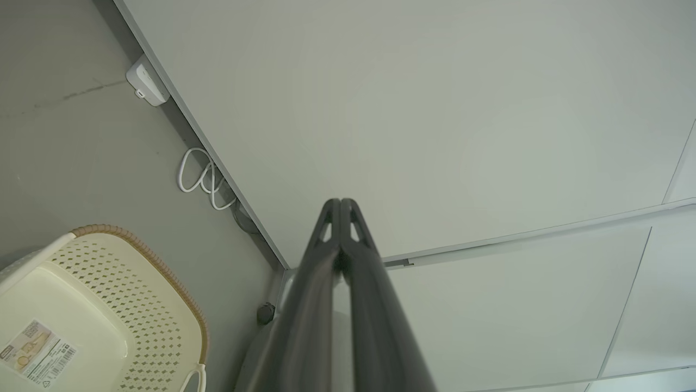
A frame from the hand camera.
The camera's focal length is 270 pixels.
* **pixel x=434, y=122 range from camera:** 612 mm
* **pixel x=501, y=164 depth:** 664 mm
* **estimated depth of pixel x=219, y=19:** 516 mm
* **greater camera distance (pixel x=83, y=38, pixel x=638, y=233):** pixel x=638, y=233
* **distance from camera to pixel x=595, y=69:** 532 mm
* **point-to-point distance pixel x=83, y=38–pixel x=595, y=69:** 1045 mm
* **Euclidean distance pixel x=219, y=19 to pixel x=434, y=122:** 501 mm
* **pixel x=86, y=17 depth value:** 499 mm
